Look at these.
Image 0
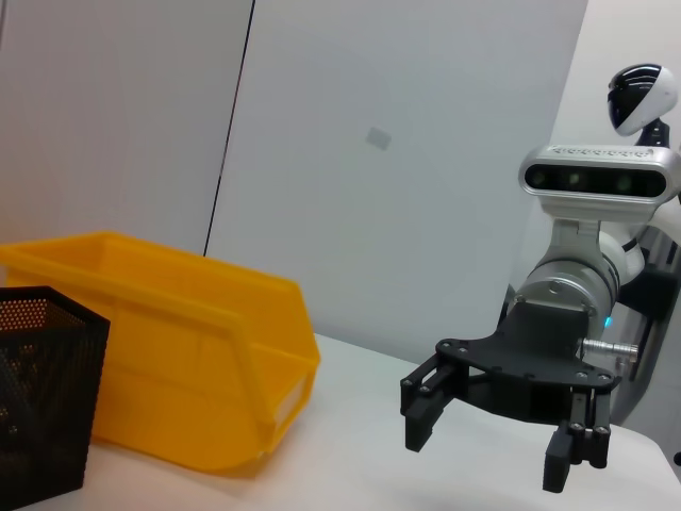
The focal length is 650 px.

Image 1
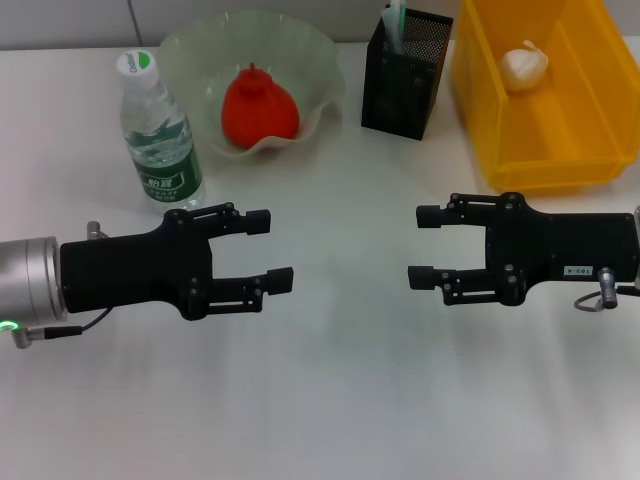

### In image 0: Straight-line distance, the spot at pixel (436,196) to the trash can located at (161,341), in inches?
They're about 18.9 in apart.

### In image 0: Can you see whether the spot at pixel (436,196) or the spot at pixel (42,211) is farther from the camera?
Looks like the spot at pixel (436,196).

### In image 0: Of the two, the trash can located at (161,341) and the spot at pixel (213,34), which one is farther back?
That would be the spot at pixel (213,34).

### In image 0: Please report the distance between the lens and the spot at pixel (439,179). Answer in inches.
32.3 in.

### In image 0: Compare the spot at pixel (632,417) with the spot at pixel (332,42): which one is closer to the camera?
The spot at pixel (332,42) is closest.

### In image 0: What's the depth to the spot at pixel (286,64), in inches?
Somewhere near 32.6 in.

